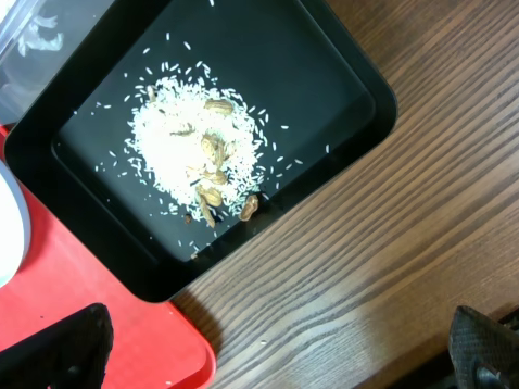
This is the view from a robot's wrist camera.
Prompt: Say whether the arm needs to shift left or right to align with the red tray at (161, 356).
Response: Left

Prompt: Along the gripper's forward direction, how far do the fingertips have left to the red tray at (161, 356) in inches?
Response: 7.9 inches

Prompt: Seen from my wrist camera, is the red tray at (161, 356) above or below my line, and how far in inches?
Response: 9.9 inches down

